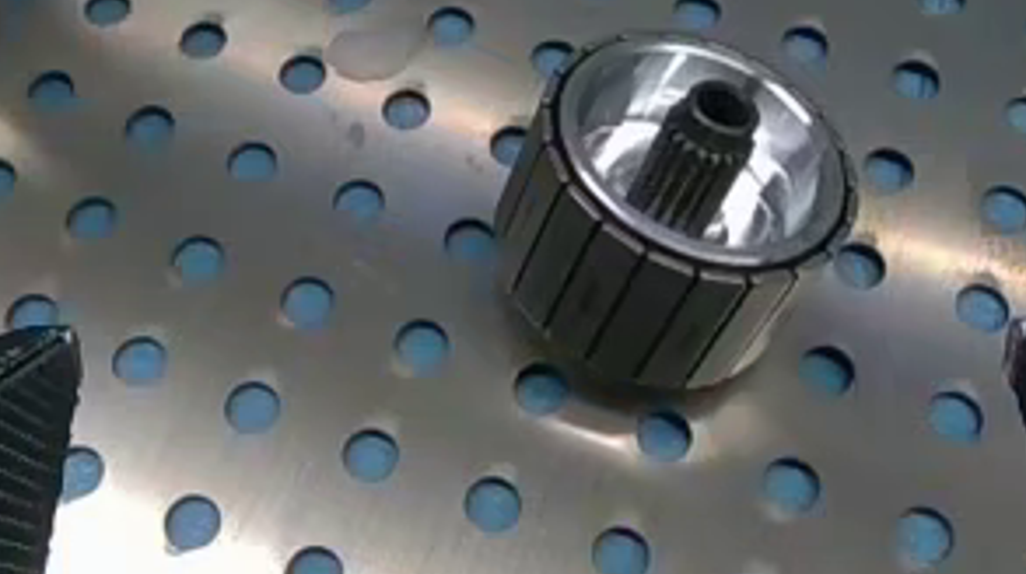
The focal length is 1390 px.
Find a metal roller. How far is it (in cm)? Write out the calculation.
Pixel: (681, 183)
Opposite edges: (557, 354), (763, 67)
Apparent size = √((763 − 557)² + (354 − 67)²) = 353 px
Physical size ≈ 4.3 cm
Distance from the camera = focal length × physical size / apparent size = 1390 × 4.3 / 353 = 16.9 cm
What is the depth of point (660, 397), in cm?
17.4
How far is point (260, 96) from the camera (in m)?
0.201
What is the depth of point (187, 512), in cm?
16.6
